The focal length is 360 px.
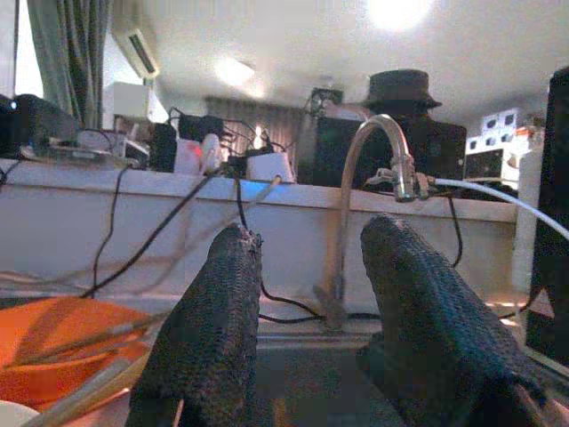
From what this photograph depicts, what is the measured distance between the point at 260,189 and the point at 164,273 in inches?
7.85

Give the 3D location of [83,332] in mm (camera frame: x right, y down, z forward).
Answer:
(-238, 139, 416)

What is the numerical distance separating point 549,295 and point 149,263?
0.603 m

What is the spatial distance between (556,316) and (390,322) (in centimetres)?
58.3

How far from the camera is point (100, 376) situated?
0.835ft

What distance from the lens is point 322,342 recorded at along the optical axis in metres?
0.541

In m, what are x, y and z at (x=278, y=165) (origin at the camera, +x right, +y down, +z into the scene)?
(-0.013, -0.076, 0.560)

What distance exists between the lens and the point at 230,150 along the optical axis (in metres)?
0.638

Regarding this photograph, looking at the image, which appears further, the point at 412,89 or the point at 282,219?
the point at 412,89

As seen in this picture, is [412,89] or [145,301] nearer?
[145,301]

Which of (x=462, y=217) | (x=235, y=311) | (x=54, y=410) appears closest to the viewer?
(x=235, y=311)

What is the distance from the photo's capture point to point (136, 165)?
56.0 centimetres

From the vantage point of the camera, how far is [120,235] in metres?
0.539

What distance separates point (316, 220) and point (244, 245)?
1.706 feet

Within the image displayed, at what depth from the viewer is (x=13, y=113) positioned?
558mm

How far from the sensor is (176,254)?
559 mm

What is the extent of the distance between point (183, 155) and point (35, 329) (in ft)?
1.083

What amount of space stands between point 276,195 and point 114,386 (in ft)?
1.230

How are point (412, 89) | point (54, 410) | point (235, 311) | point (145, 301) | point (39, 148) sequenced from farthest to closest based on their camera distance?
1. point (412, 89)
2. point (145, 301)
3. point (39, 148)
4. point (54, 410)
5. point (235, 311)

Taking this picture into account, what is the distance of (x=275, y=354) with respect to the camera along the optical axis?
1.675 feet

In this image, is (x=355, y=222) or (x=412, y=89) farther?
(x=412, y=89)

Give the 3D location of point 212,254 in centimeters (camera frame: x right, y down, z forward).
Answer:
(-1.8, 1.0, 8.4)

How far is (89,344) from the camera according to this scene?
376 mm
